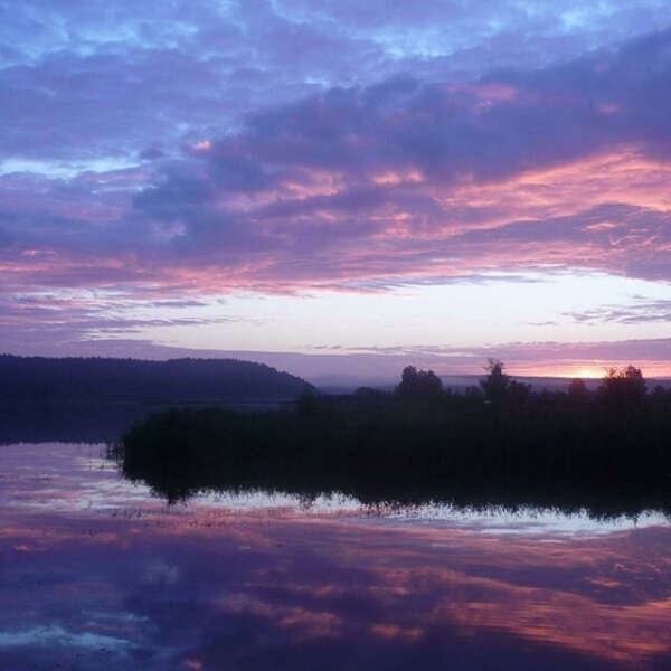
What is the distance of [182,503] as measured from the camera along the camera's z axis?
20172 mm

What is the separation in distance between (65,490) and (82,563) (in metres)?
8.86

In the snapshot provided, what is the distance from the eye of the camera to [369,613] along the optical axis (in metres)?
10.3

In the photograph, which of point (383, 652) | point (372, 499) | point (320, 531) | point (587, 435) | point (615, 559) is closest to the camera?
point (383, 652)

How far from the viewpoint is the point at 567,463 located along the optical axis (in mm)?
25516

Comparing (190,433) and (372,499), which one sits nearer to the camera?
(372,499)

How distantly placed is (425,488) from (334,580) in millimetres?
11339

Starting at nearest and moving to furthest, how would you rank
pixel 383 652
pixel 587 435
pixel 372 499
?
pixel 383 652 → pixel 372 499 → pixel 587 435

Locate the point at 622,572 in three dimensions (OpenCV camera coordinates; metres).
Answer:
(3.95, 3.26, 12.72)

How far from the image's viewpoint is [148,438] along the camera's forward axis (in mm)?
30859

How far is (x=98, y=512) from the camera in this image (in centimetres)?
1803

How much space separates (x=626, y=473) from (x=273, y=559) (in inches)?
583

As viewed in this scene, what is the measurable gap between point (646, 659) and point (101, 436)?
36.5m

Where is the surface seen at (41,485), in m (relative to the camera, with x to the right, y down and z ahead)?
(-6.99, 3.58, 22.02)

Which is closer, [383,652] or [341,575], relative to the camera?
[383,652]

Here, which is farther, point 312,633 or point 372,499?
point 372,499

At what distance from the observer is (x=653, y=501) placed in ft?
68.1

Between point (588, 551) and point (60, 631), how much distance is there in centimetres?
830

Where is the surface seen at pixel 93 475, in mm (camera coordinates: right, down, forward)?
(-6586, 3818, 25141)

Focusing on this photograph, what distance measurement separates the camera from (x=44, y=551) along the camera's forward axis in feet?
45.0

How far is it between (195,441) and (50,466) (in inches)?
198

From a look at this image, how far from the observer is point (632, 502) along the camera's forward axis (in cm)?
2062

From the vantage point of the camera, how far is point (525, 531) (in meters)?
16.3
